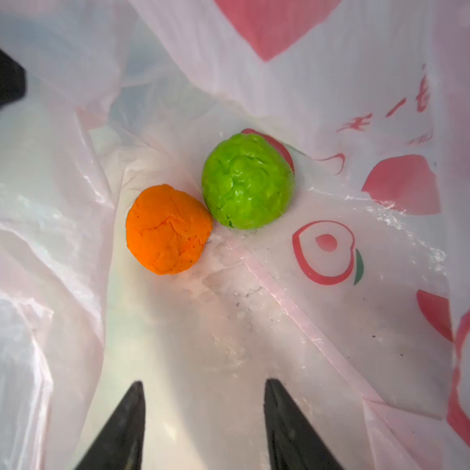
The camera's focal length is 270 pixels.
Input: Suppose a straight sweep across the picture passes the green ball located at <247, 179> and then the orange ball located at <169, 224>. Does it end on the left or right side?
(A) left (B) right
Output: A
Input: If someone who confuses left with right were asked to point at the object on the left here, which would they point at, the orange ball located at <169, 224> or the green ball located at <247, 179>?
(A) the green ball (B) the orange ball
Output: A
